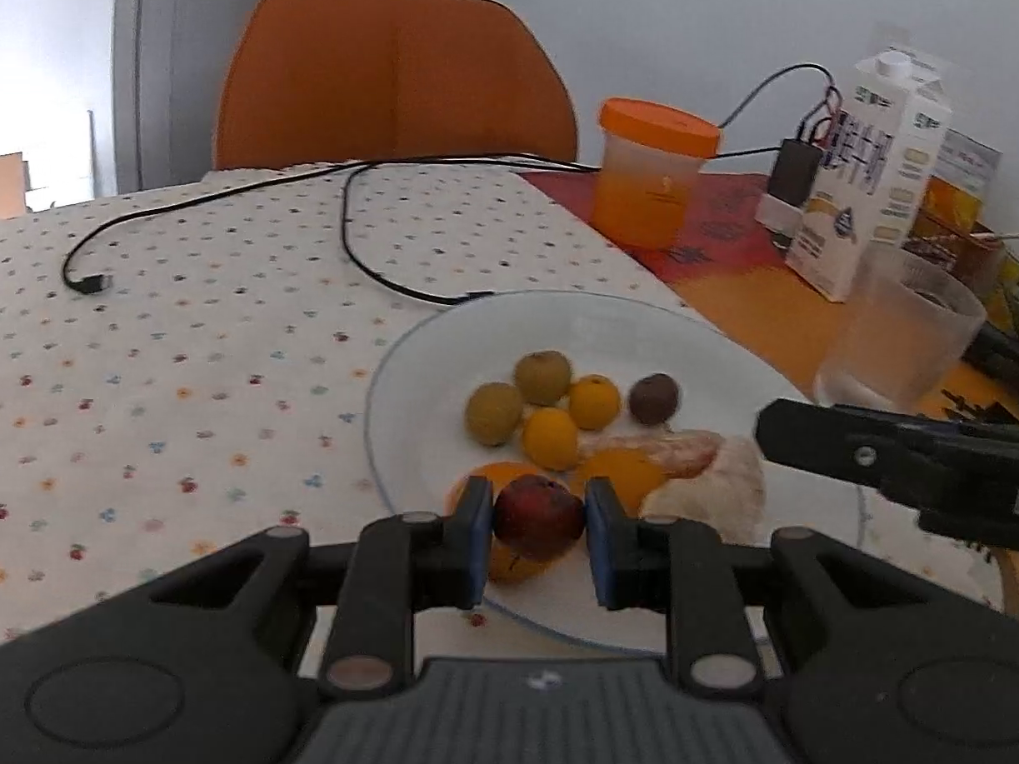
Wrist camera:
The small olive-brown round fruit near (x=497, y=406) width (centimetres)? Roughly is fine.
around 2 centimetres

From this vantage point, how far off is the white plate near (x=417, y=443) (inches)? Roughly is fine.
around 9 inches

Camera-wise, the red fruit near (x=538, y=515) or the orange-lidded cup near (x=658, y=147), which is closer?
the red fruit

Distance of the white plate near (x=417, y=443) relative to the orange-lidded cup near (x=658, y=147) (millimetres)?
around 326 millimetres

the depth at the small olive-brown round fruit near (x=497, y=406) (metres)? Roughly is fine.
around 0.26 metres

